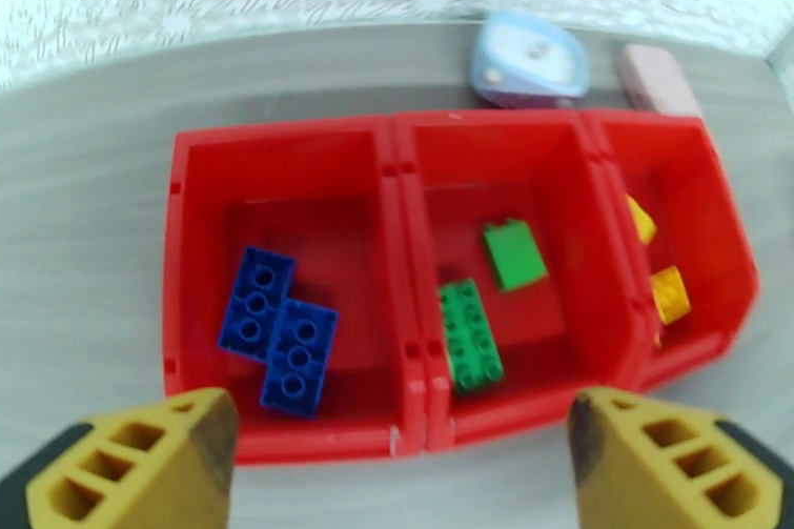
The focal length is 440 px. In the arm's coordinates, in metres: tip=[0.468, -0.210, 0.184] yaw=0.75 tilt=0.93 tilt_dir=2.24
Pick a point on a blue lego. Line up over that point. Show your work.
Blue lego: pixel (301, 343)
Going straight down, the gripper lands at: (363, 411)
Gap right in the image ≈ -0.037 m
Gap up in the image ≈ 0.038 m
Image right, in the arm's axes = (cos(yaw), sin(yaw)) = (cos(0.75), sin(0.75)) = (0.732, 0.682)
Image up, in the arm's axes = (-sin(yaw), cos(yaw)) = (-0.682, 0.732)
Move = gap right × image right + gap up × image up = -0.037 × (0.732, 0.682) + 0.038 × (-0.682, 0.732) = (-0.053, 0.003) m
New position = tip + move = (0.468, -0.210) + (-0.053, 0.003) = (0.415, -0.207) m
Distance to move = √((-0.053)² + 0.003²) = 0.053 m
Already lined up (within 0.02 m)? 0.053 ≥ 0.02, so no
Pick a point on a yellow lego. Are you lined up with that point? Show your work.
Yellow lego: pixel (667, 283)
Going straight down, the gripper lands at: (363, 411)
Gap right in the image ≈ 0.214 m
Gap up in the image ≈ 0.071 m
Image right, in the arm's axes = (cos(yaw), sin(yaw)) = (cos(0.75), sin(0.75)) = (0.732, 0.682)
Image up, in the arm's axes = (-sin(yaw), cos(yaw)) = (-0.682, 0.732)
Move = gap right × image right + gap up × image up = 0.214 × (0.732, 0.682) + 0.071 × (-0.682, 0.732) = (0.108, 0.198) m
New position = tip + move = (0.468, -0.210) + (0.108, 0.198) = (0.576, -0.012) m
Distance to move = √(0.108² + 0.198²) = 0.226 m
Lined up (within 0.02 m)? 0.226 ≥ 0.02, so no
